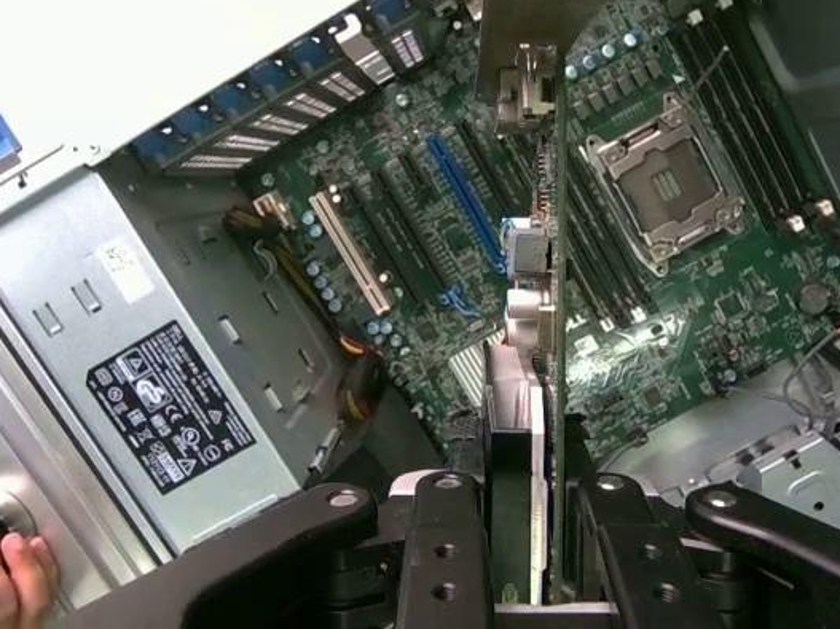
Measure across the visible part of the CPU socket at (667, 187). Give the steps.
Actual size: about 8.3 cm
Endpoints: (636, 129), (697, 242)
Apparent size = sqrt((697 - 636)^2 + (242 - 129)^2) = 128 px
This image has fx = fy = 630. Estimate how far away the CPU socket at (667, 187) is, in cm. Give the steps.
Distance = focal length * actual size / apparent size = 630 * 8.3 / 128 = 40.9 cm
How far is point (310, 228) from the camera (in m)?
0.400
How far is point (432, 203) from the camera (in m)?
0.404
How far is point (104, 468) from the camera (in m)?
0.272
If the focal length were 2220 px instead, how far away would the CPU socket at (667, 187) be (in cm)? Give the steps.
Distance = focal length * actual size / apparent size = 2220 * 8.3 / 128 = 144.0 cm
